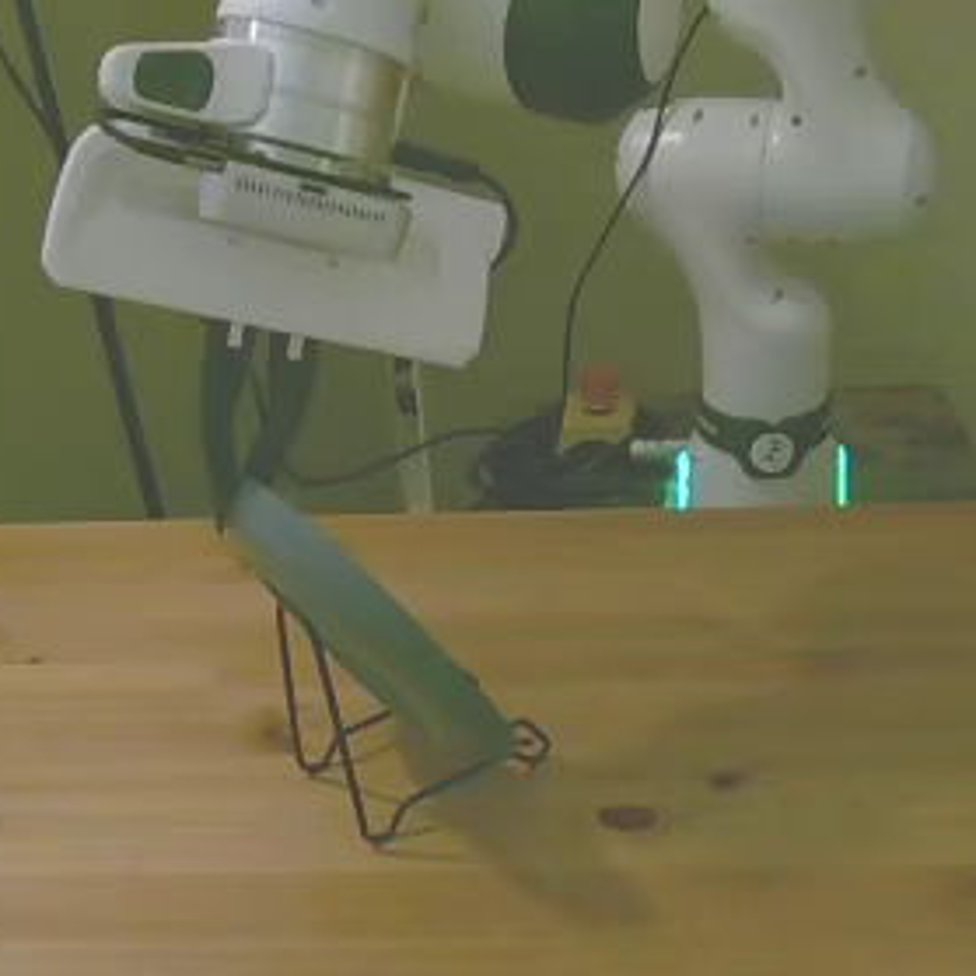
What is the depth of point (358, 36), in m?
0.568
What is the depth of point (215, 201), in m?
0.590
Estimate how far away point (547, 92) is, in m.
0.627
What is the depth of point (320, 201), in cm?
60.2
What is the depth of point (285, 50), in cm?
55.9
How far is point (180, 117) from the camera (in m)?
0.566
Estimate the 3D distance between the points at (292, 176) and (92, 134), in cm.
8.1
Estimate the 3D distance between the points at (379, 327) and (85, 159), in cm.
14.1
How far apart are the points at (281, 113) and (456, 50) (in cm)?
10.9
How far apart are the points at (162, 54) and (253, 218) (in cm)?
7.5
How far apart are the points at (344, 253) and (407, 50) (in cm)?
9.1
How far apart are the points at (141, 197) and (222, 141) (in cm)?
4.2
